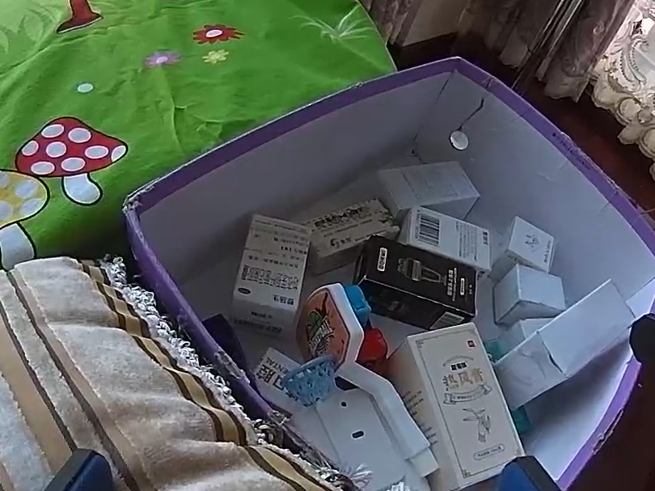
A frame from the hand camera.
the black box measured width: 5 cm.
